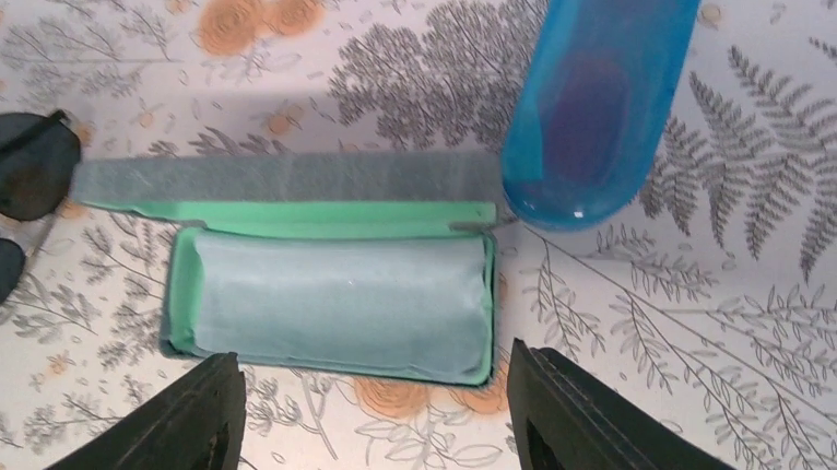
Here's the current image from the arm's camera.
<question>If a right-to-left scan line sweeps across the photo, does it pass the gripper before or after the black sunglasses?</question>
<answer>before</answer>
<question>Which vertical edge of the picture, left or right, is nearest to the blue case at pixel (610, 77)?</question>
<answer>right</answer>
